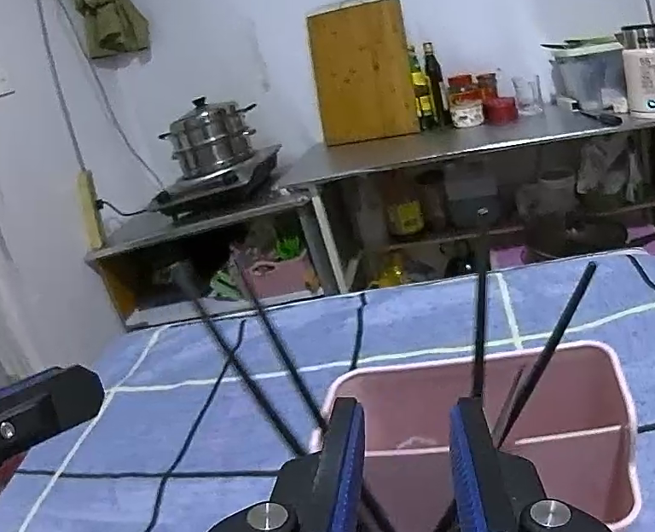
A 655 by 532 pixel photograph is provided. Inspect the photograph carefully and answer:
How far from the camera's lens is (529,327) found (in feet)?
1.635

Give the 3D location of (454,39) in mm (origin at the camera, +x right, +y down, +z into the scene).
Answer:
(374, -709, 1494)

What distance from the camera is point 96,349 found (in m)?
1.491

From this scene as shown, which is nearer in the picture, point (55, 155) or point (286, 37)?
point (55, 155)

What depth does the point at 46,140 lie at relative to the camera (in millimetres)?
1364

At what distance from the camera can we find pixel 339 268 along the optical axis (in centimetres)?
141.1

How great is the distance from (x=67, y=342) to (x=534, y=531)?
1.544 meters

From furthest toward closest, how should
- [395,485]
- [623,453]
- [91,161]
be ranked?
1. [91,161]
2. [395,485]
3. [623,453]

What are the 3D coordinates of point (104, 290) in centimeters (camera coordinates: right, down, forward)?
(-69.9, 6.9, 153.6)

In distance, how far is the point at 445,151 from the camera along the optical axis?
1.247 metres

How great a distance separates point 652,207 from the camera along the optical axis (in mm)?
1391

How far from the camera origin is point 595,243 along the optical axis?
1.278m

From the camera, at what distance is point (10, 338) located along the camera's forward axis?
4.196 feet

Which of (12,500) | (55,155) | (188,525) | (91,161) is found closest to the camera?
(188,525)

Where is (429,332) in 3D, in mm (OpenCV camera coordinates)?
(107, 71, 544)

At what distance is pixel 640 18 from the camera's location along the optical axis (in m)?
1.322

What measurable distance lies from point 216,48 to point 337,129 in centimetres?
51.4

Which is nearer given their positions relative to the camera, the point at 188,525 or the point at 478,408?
the point at 478,408

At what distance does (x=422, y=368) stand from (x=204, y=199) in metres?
1.210

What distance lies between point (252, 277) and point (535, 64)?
1068 millimetres

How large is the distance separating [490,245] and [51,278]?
1.308 metres

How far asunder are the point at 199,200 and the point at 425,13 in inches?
34.82

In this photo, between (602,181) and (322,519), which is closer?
(322,519)
